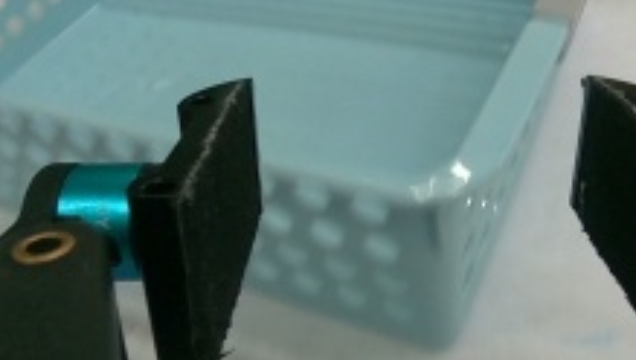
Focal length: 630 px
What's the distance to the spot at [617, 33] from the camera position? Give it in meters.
0.270
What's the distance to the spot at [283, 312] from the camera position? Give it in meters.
0.210
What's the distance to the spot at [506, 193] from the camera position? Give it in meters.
0.216
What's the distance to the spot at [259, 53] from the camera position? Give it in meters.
0.316
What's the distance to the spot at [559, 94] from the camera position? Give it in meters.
0.251
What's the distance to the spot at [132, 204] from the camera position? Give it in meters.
0.077
